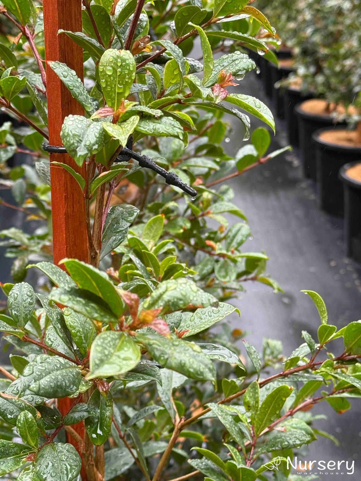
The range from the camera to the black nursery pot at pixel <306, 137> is 287.5 centimetres.
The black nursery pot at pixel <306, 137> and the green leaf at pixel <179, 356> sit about 249.8 centimetres from each other.
